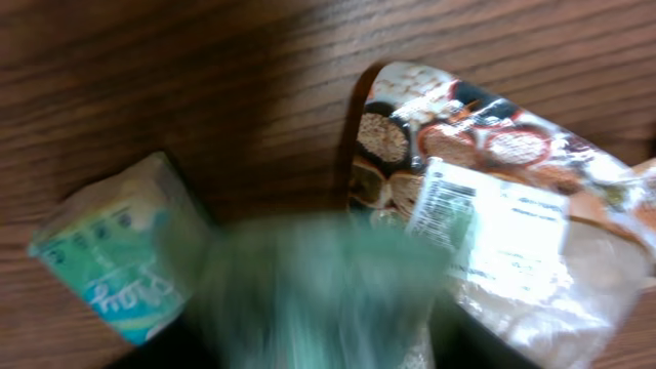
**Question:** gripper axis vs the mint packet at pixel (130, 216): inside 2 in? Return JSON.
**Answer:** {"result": false}

